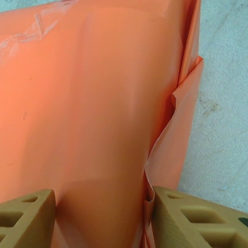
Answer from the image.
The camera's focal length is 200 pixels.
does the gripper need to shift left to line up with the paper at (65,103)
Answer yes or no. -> yes
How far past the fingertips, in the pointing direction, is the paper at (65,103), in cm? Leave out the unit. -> 2.1
